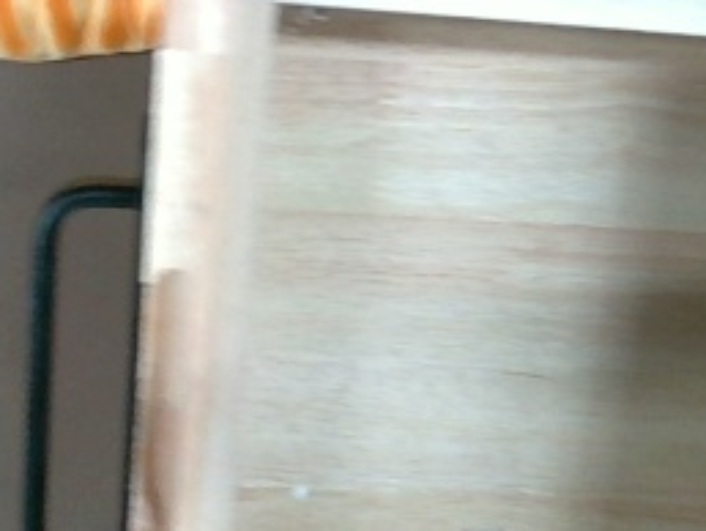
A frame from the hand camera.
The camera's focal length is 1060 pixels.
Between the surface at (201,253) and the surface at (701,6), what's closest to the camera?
The surface at (201,253)
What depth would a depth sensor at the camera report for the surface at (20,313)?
574 mm
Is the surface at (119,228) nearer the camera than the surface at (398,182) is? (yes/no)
No
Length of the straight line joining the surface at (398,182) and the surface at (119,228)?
247 mm
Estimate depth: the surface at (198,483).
281 mm
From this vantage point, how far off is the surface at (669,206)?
388 mm
